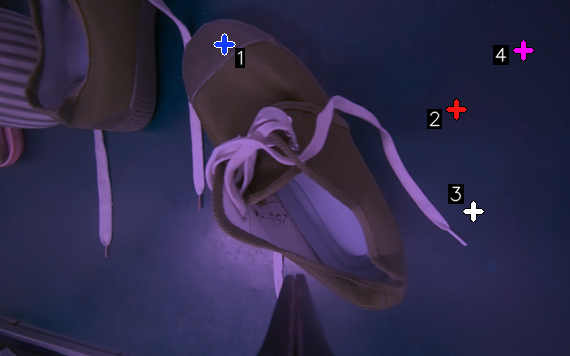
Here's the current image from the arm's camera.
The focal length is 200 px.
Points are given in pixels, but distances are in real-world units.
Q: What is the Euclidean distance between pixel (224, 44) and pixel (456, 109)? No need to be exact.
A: roughly 210mm
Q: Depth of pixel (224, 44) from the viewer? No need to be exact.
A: roughly 160mm
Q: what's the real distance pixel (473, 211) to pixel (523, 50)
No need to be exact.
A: roughly 134mm
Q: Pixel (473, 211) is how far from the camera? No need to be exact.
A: roughly 191mm
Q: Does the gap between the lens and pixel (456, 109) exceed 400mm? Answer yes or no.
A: no
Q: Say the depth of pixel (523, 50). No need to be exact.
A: roughly 168mm
